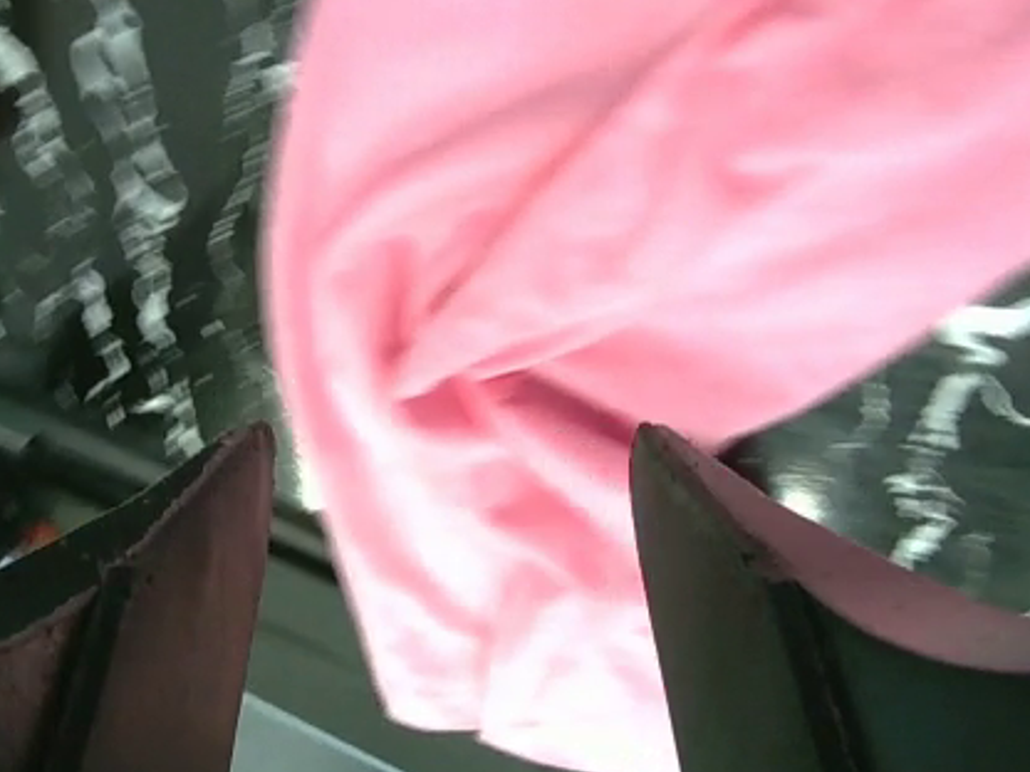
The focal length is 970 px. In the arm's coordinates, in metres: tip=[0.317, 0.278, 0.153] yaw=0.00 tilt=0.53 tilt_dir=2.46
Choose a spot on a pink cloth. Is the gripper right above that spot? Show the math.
Pink cloth: at (699, 87)
Going straight down, the gripper lands at: (659, 161)
Gap right in the picture ≈ 0.008 m
Gap up in the picture ≈ 0.020 m
Picture right, in the arm's axes = (cos(yaw), sin(yaw)) = (cos(0.00), sin(0.00)) = (1.000, 0.000)
Picture up, in the arm's axes = (-sin(yaw), cos(yaw)) = (0.000, 1.000)
Move = gap right · picture right + gap up · picture up = 0.008 · (1.000, 0.000) + 0.020 · (0.000, 1.000) = (0.008, 0.020) m
New position = tip + move = (0.317, 0.278) + (0.008, 0.020) = (0.325, 0.298) m
Length of the move = √(0.008² + 0.020²) = 0.022 m
Lined up (within 0.02 m)? 0.022 ≥ 0.02, so no
